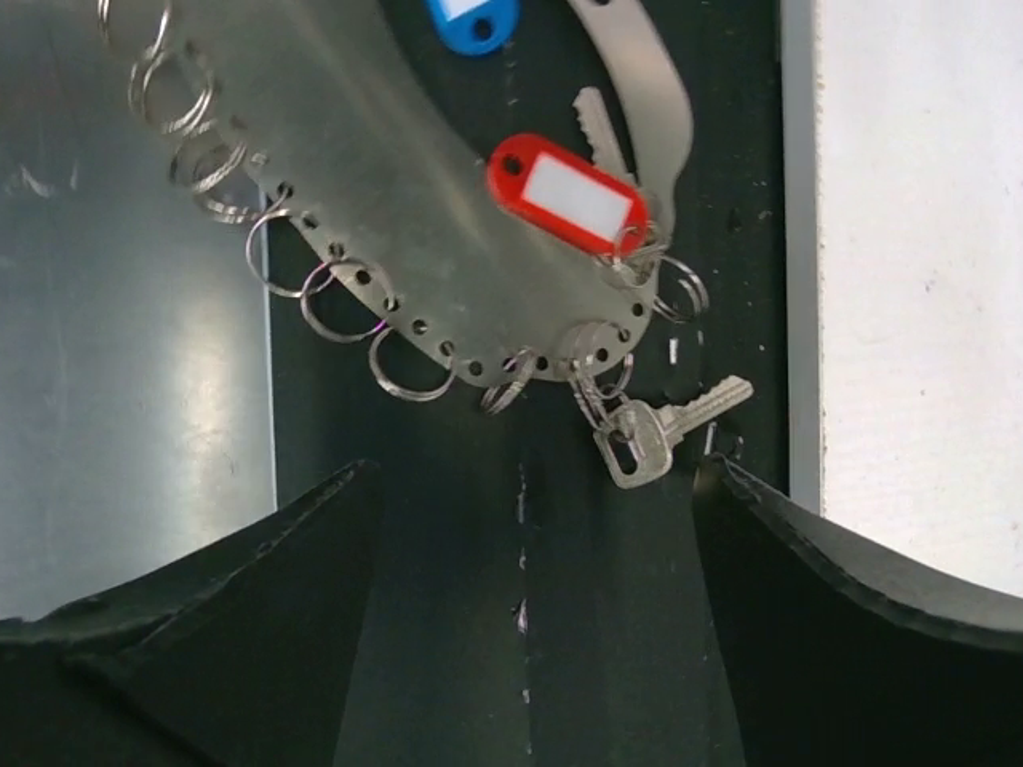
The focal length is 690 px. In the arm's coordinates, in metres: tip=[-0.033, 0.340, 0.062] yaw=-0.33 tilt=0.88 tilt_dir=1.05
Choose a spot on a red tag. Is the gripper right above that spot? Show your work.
Red tag: at (549, 187)
Where the gripper would land: (497, 447)
Error right in the image: about 0.008 m
Error up in the image: about 0.068 m
Image right, in the arm's axes = (cos(yaw), sin(yaw)) = (cos(-0.33), sin(-0.33)) = (0.946, -0.324)
Image up, in the arm's axes = (-sin(yaw), cos(yaw)) = (0.324, 0.946)
Move = error right * image right + error up * image up = 0.008 * (0.946, -0.324) + 0.068 * (0.324, 0.946) = (0.030, 0.062) m
Target = tip + move = (-0.033, 0.340) + (0.030, 0.062) = (-0.003, 0.402) m
Length of the move = sqrt(0.030^2 + 0.062^2) = 0.069 m
Lined up (within 0.02 m)? 0.069 >= 0.02, so no
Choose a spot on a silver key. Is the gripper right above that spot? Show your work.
Silver key: at (595, 123)
Where the gripper would land: (497, 447)
Error right in the image: about 0.028 m
Error up in the image: about 0.094 m
Image right, in the arm's axes = (cos(yaw), sin(yaw)) = (cos(-0.33), sin(-0.33)) = (0.946, -0.324)
Image up, in the arm's axes = (-sin(yaw), cos(yaw)) = (0.324, 0.946)
Move = error right * image right + error up * image up = 0.028 * (0.946, -0.324) + 0.094 * (0.324, 0.946) = (0.057, 0.080) m
Target = tip + move = (-0.033, 0.340) + (0.057, 0.080) = (0.024, 0.420) m
Length of the move = sqrt(0.057^2 + 0.080^2) = 0.098 m
Lined up (within 0.02 m)? 0.098 >= 0.02, so no
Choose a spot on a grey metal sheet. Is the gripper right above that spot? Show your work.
Grey metal sheet: at (69, 446)
Where the gripper would land: (497, 447)
Error right in the image: about -0.111 m
Error up in the image: about 0.002 m
Image right, in the arm's axes = (cos(yaw), sin(yaw)) = (cos(-0.33), sin(-0.33)) = (0.946, -0.324)
Image up, in the arm's axes = (-sin(yaw), cos(yaw)) = (0.324, 0.946)
Move = error right * image right + error up * image up = -0.111 * (0.946, -0.324) + 0.002 * (0.324, 0.946) = (-0.104, 0.038) m
Target = tip + move = (-0.033, 0.340) + (-0.104, 0.038) = (-0.137, 0.378) m
Length of the move = sqrt((-0.104)^2 + 0.038^2) = 0.111 m
Lined up (within 0.02 m)? 0.111 >= 0.02, so no
